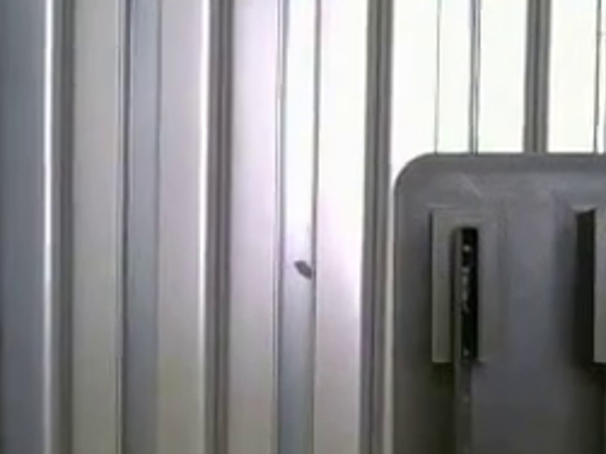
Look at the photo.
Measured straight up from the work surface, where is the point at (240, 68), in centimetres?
approx. 0.0 centimetres
